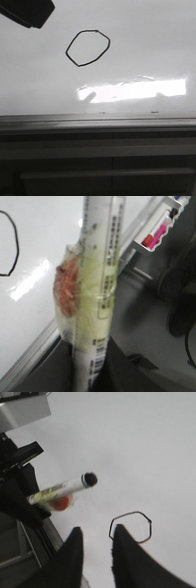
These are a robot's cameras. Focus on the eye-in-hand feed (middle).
Q1. Range to pixel x=110, y=238 (metres)? Tell me briefly.
A1. Looks like 0.069 m.

Q2. Tell me the distance from the viewpoint to the white marker seen at x=97, y=278. In metres, please. Tell me briefly.
A2. The depth is 0.074 m.

Q3. How far does pixel x=73, y=283 lie from the point of view of this shot (metres)? Tell me briefly.
A3. I'd estimate 0.082 m.

Q4. Pixel x=54, y=272 is how far from the camera (metres)? Tell me briefly.
A4. Estimated at 0.254 m.

Q5. So is pixel x=3, y=243 further from the camera than 0.3 m, would you say? (yes/no)
A5. No

Q6. Please report the distance between the lens and pixel x=63, y=284. In metres, please. Tell me briefly.
A6. Somewhere near 0.089 m.

Q7. At what distance from the camera does pixel x=123, y=233 appear (metres)? Tell me briefly.
A7. Around 0.323 m.

